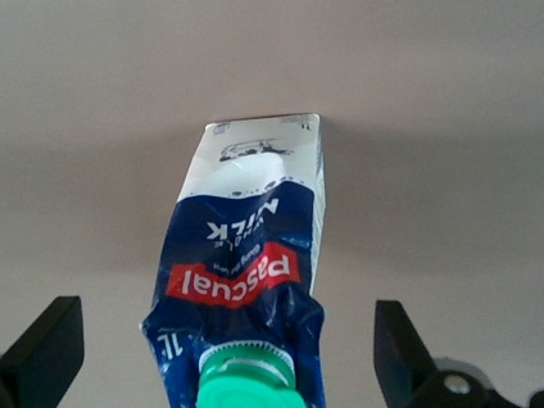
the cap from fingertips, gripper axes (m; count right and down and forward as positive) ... [0.006, 0.017, -0.018]
